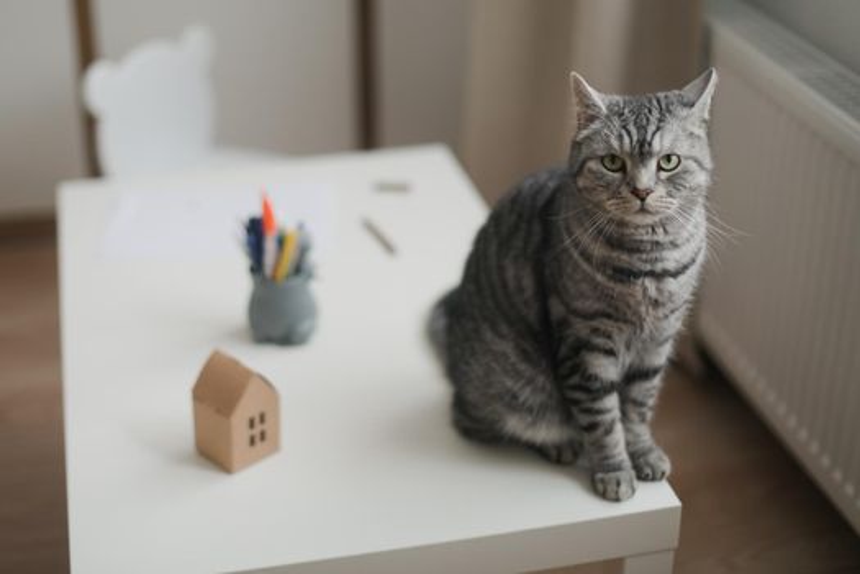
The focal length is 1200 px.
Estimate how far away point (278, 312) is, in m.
1.543
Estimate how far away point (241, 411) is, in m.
1.330
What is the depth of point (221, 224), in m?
1.865
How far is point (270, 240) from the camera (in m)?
1.512
